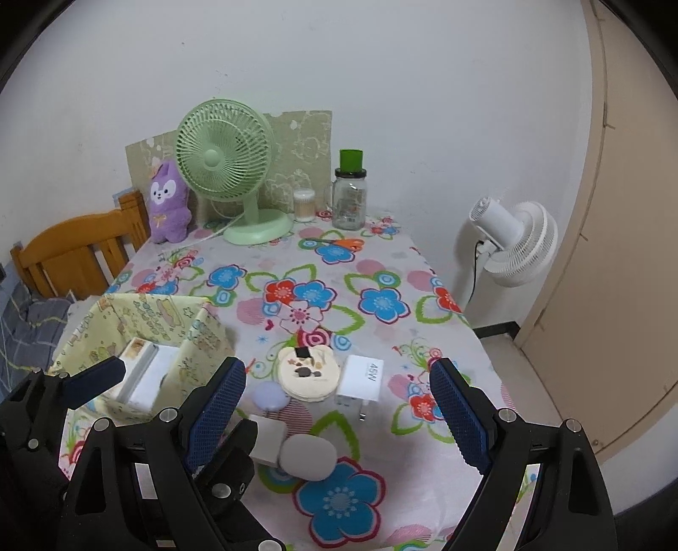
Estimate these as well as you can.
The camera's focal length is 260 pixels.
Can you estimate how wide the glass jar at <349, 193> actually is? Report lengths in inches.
3
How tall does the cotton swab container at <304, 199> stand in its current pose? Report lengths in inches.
3
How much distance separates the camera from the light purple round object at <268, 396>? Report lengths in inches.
10
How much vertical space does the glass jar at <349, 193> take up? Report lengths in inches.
5
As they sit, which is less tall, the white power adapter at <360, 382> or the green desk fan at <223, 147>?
white power adapter
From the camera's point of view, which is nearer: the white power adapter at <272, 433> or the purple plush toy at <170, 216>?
white power adapter
